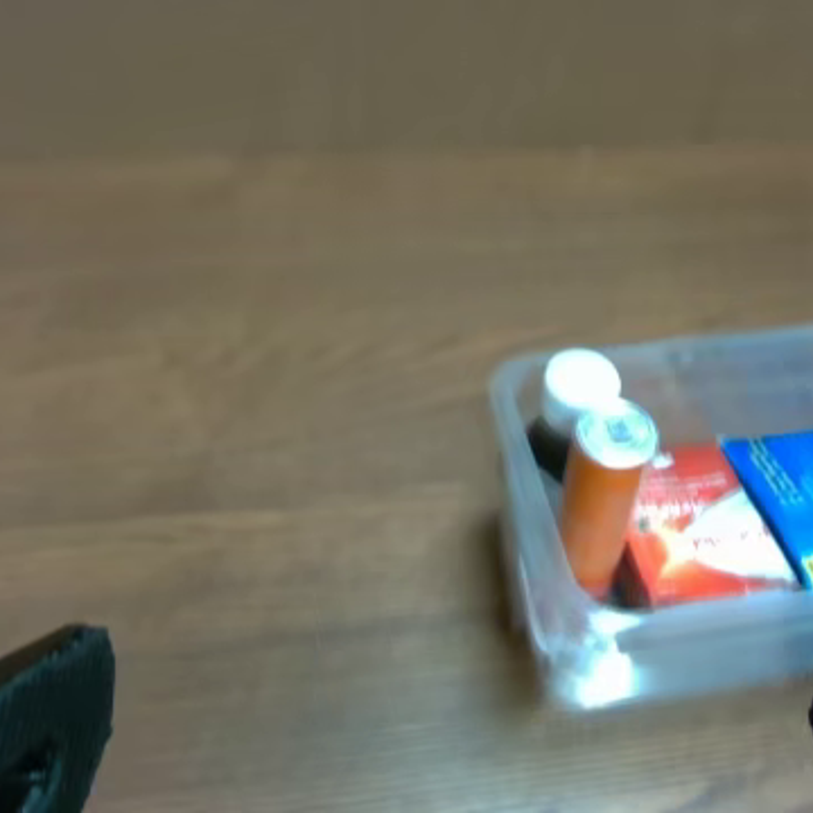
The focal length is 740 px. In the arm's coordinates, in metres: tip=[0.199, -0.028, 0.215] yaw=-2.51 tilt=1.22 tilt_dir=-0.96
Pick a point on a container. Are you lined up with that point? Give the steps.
Container: pixel (741, 385)
Spot straight below the gripper: below the picture
Error right in the picture ≈ 0.148 m
Error up in the picture ≈ 0.214 m
Picture right, in the arm's axes = (cos(yaw), sin(yaw)) = (cos(-2.51), sin(-2.51)) = (-0.807, -0.590)
Picture up, in the arm's axes = (-sin(yaw), cos(yaw)) = (0.590, -0.807)
Move = error right × picture right + error up × picture up = 0.148 × (-0.807, -0.590) + 0.214 × (0.590, -0.807) = (0.007, -0.260) m
New position = tip + move = (0.199, -0.028) + (0.007, -0.260) = (0.206, -0.288) m
Length of the move = √(0.007² + (-0.260)²) = 0.260 m
Lined up (within 0.02 m)? 0.260 ≥ 0.02, so no
